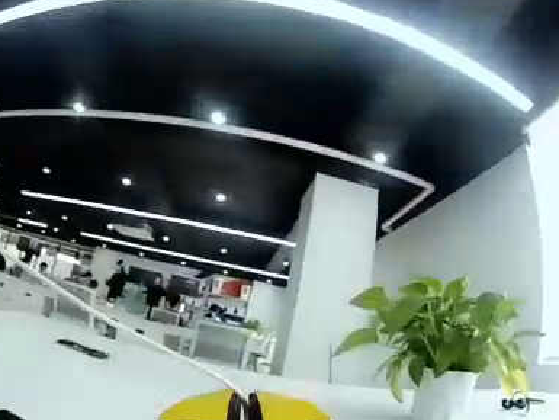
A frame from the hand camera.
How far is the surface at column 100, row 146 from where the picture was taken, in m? The depth is 3.4 m.
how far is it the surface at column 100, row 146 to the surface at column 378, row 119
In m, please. Looks like 3.2 m.
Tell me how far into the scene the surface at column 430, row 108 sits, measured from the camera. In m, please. That's 2.2 m.
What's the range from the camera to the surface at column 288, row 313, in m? The camera is 2.8 m from the surface at column 288, row 313.
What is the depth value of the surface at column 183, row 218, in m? Depth: 4.8 m.
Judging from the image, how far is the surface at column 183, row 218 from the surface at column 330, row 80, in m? Best guess: 3.4 m.
